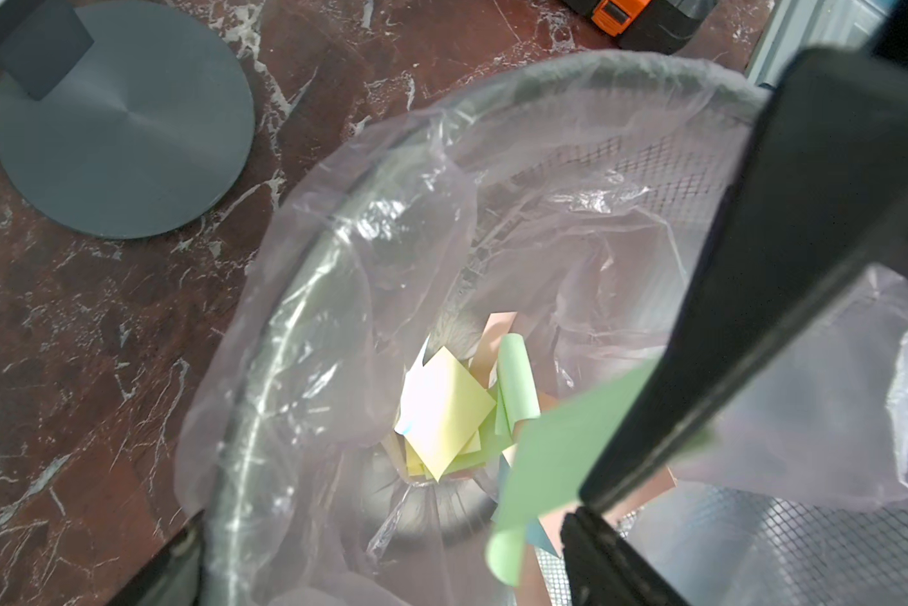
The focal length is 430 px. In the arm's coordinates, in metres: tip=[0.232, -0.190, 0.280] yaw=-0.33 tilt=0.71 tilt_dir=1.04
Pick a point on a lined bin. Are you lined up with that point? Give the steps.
Lined bin: at (245, 431)
Going straight down, the gripper lands at: (339, 420)
Error right in the image ≈ -0.031 m
Error up in the image ≈ 0.019 m, ignoring height (the point only appears below the landing spot because of the viewpoint)
Image right, in the arm's axes = (cos(yaw), sin(yaw)) = (cos(-0.33), sin(-0.33)) = (0.946, -0.324)
Image up, in the arm's axes = (-sin(yaw), cos(yaw)) = (0.324, 0.946)
Move = error right × image right + error up × image up = -0.031 × (0.946, -0.324) + 0.019 × (0.324, 0.946) = (-0.023, 0.028) m
New position = tip + move = (0.232, -0.190) + (-0.023, 0.028) = (0.209, -0.162) m
Distance to move = √((-0.023)² + 0.028²) = 0.036 m
Lined up (within 0.02 m)? 0.036 ≥ 0.02, so no
